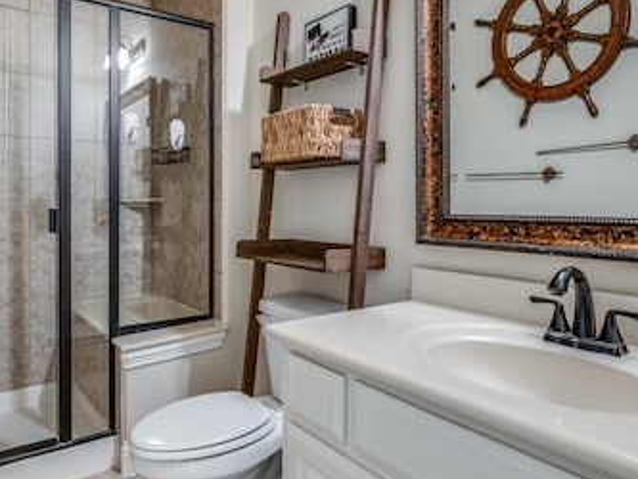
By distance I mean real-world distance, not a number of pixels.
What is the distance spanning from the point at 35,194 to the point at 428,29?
70.9 inches

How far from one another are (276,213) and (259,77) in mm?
581

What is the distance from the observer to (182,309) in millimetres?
2313

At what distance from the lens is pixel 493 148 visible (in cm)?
131

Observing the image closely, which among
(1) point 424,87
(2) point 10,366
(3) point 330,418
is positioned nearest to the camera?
(3) point 330,418

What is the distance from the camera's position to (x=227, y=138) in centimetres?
221

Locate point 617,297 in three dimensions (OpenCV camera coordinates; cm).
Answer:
(63, 12, 106)

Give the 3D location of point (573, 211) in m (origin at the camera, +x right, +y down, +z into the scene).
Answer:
(0.59, -0.07, 1.16)

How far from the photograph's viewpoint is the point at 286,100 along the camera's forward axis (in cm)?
203

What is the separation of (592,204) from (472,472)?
0.68 m

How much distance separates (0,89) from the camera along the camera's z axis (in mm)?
2216

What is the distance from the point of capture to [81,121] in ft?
6.55

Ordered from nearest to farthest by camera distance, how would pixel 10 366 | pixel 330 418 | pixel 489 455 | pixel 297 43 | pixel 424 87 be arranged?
pixel 489 455, pixel 330 418, pixel 424 87, pixel 297 43, pixel 10 366

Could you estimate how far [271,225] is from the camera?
85.4 inches

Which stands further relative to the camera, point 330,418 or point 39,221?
point 39,221

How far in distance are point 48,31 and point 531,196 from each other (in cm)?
195

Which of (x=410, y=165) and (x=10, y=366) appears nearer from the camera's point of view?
(x=410, y=165)

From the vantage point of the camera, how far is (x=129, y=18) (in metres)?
2.06

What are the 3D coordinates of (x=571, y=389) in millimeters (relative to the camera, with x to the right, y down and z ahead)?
(508, 300, 1018)

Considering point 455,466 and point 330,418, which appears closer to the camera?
point 455,466

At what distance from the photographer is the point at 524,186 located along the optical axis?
4.11 feet

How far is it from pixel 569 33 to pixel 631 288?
59 cm

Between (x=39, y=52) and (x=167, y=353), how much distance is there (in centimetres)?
142
